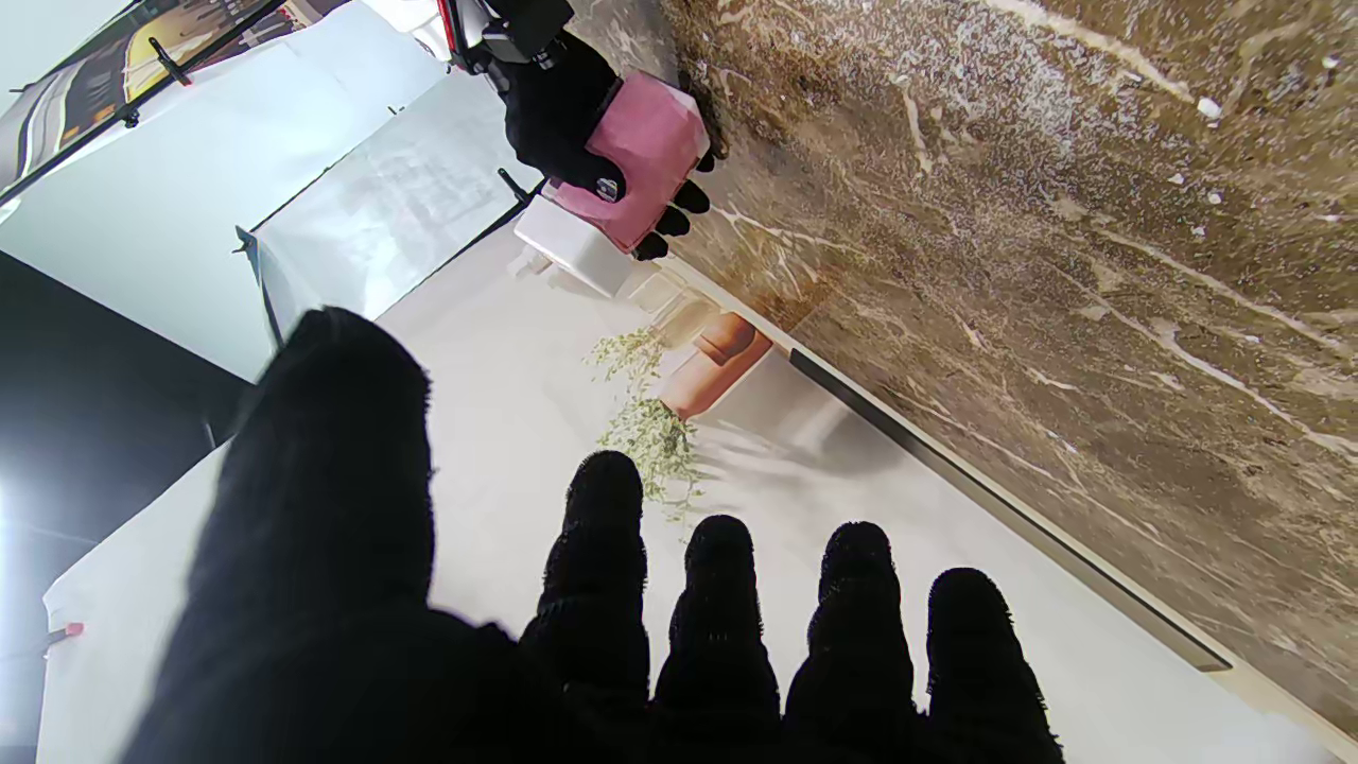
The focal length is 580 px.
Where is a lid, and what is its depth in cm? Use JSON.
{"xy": [573, 250], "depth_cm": 37.6}
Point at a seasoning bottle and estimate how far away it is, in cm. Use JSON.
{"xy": [637, 158], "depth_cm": 37.3}
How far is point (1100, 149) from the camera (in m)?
0.198
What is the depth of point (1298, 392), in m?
0.205
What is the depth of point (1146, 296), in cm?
22.7
